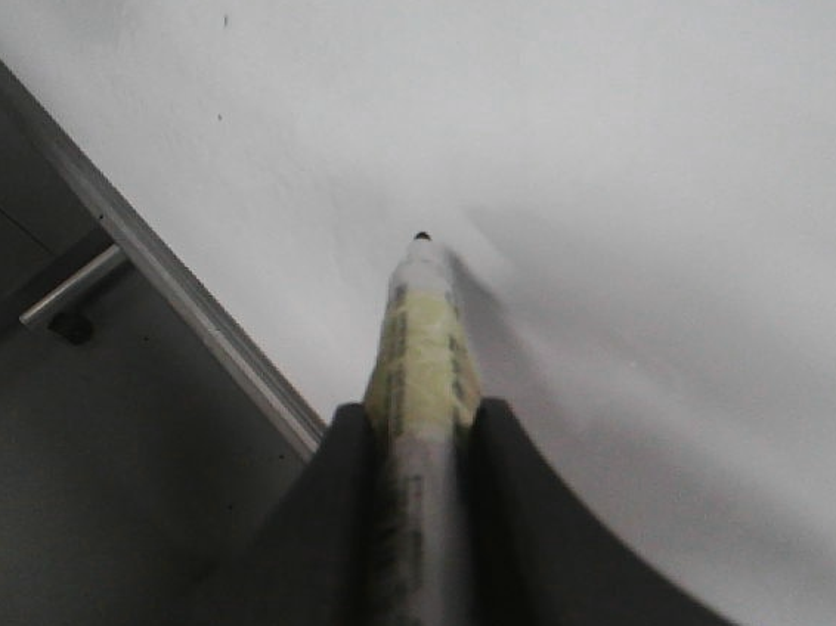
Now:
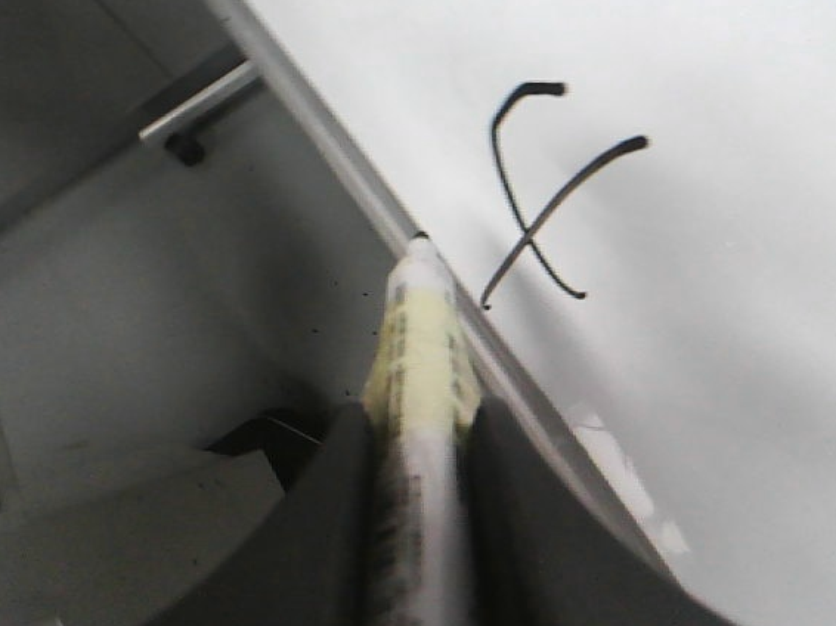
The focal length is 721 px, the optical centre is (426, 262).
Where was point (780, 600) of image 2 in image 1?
out of view
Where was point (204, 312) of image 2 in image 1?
[102, 504]
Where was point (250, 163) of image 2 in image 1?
[144, 333]
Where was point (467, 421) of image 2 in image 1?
on the gripper
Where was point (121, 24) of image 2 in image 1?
out of view
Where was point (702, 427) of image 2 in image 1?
hidden
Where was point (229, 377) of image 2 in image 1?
[136, 575]
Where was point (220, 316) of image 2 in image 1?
[121, 506]
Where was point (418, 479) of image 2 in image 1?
moved
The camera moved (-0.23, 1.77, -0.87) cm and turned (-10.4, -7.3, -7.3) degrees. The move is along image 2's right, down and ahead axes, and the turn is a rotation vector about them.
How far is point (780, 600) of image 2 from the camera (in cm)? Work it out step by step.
Same point in image 1: out of view, so can't triangulate
Depth by eye ~ 19.7 cm
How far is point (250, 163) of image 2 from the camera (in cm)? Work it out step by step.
Same point in image 1: (144, 333)
Lens distortion: small
Without the rotation = (144, 333) rotated by (10.4, 7.3, 7.3) degrees = (247, 172)
Disparity in y = 172 - 163 = 9 px, too small to triangulate
Depth by eye ~ 126.6 cm
